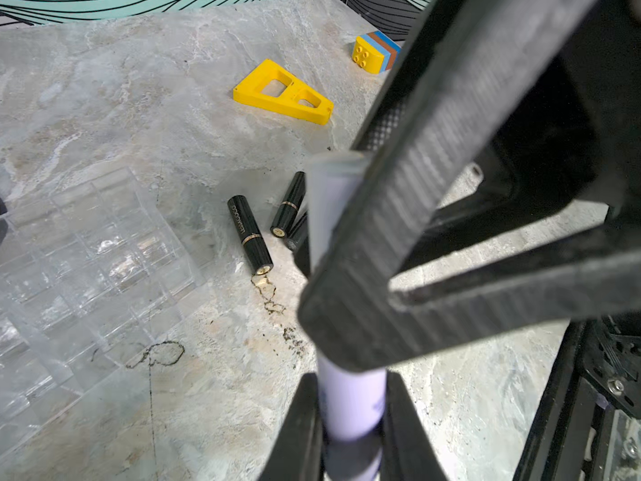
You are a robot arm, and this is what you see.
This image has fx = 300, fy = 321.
- How much does the wrist need to advance for the fingertips to be even with the organizer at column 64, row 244, in cm?
- approx. 15.9cm
- How far does the lavender tube sit from the gripper fingertips, in cm?
- approx. 3.4cm
- Sideways move to line up with the organizer, please. Answer in cm.
- left 24.6cm
